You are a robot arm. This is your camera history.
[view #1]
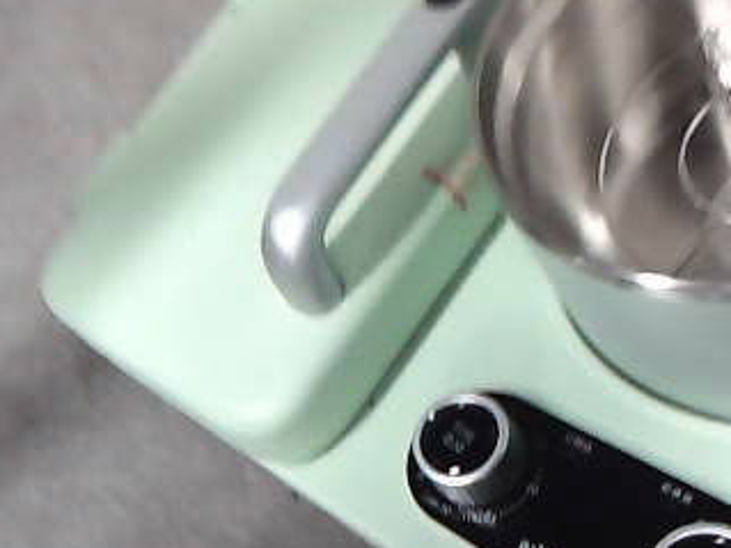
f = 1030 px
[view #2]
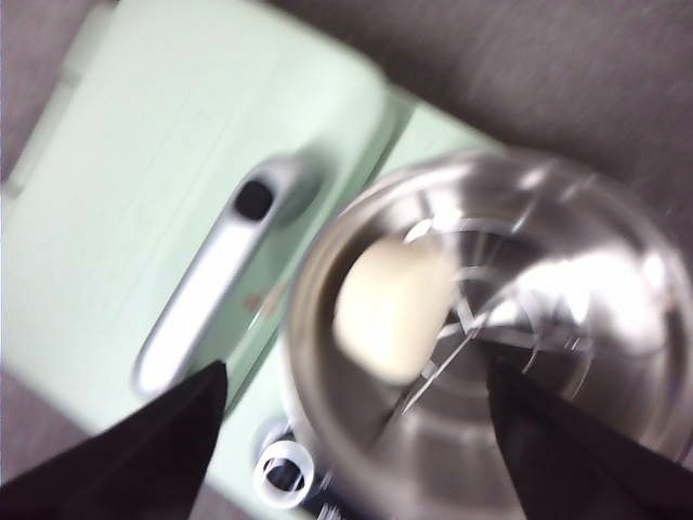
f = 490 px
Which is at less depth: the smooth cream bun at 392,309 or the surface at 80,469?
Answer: the surface at 80,469
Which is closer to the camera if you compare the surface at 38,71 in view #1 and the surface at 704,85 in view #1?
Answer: the surface at 704,85 in view #1
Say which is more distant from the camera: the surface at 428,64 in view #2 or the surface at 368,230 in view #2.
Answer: the surface at 428,64 in view #2
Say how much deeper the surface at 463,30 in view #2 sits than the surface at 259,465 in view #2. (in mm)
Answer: 50 millimeters
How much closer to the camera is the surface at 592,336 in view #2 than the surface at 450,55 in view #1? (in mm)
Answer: 173 millimeters
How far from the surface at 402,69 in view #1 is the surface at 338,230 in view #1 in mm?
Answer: 57 millimeters
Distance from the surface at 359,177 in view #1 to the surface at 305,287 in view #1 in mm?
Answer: 41 millimeters
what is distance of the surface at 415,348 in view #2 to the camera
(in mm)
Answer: 212 millimeters
